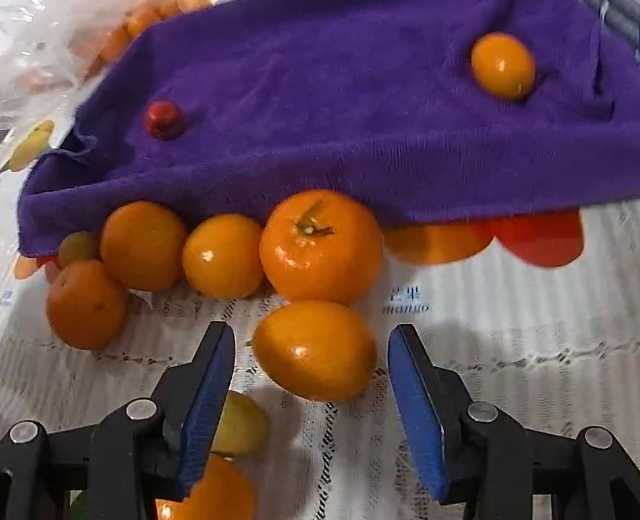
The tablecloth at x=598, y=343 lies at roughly 4.5 inches from the camera.
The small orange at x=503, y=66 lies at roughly 6.4 inches from the camera.
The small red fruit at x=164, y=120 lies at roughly 8.7 inches from the camera.
